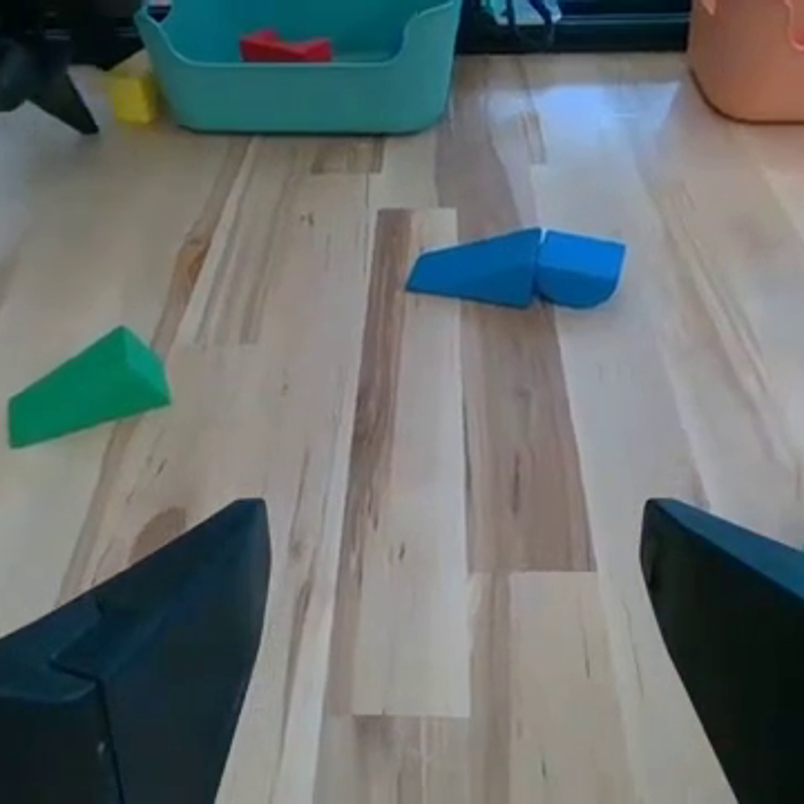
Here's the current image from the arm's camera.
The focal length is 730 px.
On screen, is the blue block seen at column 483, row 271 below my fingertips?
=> No.
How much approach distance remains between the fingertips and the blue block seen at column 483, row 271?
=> Something like 24.5 centimetres.
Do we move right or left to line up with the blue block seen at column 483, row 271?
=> Right!
